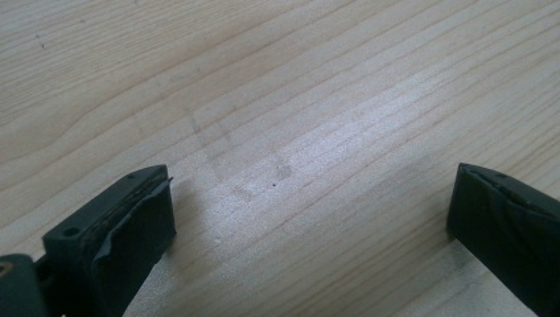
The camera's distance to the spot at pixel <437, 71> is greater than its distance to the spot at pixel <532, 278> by 0.05 meters.
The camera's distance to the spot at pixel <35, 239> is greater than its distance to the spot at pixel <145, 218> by 0.03 meters.
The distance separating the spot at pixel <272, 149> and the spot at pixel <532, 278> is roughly 0.08 meters.
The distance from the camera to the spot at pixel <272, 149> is 0.11 meters.
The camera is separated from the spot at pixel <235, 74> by 0.11 meters.
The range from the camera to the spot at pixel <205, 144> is 0.11 meters.
